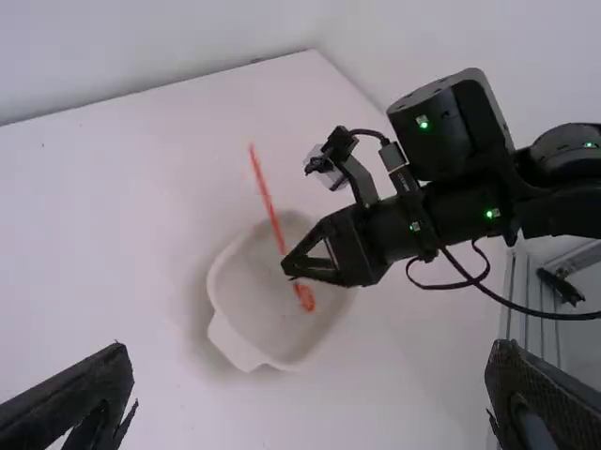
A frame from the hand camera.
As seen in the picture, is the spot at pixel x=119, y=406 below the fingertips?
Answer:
yes
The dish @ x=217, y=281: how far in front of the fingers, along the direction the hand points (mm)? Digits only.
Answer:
245
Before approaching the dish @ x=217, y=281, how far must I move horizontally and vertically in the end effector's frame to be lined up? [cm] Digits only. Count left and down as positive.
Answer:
9.4, 14.3
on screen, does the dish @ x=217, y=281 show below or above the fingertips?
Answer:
above
